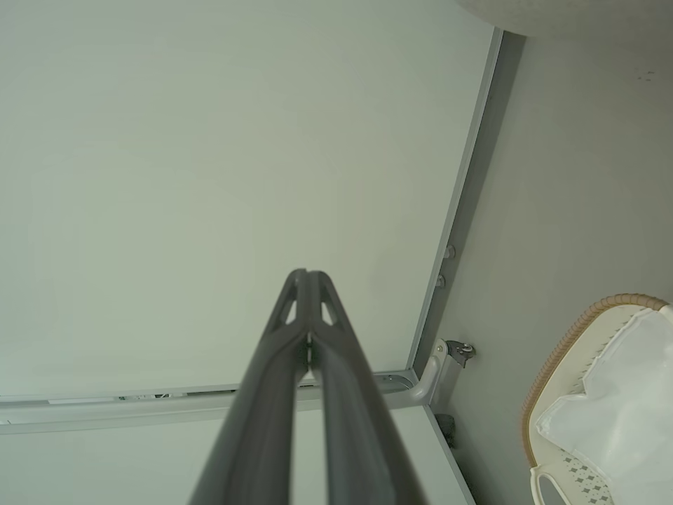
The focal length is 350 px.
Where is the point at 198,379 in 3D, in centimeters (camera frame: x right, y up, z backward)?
(-38.4, -35.4, -91.8)

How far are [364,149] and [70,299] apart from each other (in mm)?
730

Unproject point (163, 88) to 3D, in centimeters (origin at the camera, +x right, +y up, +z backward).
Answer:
(-29.9, 28.5, -56.2)

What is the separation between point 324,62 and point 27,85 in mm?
509

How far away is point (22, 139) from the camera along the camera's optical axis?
1.781 ft

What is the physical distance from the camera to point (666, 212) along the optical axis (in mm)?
456

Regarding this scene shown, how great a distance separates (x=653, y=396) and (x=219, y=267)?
0.724 m

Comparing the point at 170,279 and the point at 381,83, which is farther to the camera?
the point at 170,279

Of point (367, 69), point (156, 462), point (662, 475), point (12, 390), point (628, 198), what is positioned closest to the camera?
point (662, 475)

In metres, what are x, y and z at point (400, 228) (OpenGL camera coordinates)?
(0.142, 0.055, -0.800)

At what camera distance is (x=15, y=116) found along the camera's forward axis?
1.718 ft

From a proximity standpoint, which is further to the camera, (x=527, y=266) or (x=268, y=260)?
(x=268, y=260)

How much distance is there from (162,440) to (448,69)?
98.9 centimetres

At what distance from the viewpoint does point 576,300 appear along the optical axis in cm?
58.8

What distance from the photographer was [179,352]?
2.805 feet

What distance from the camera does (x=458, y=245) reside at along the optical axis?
2.987 ft

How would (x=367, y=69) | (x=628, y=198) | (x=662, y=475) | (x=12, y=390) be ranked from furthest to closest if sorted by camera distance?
(x=12, y=390), (x=367, y=69), (x=628, y=198), (x=662, y=475)

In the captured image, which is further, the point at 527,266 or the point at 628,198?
the point at 527,266

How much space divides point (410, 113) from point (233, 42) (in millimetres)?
344

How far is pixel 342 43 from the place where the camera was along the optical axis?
0.589 m

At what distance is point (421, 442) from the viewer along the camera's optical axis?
33.26 inches

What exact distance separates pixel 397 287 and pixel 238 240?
41.2 cm

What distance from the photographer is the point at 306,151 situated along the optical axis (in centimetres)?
67.0
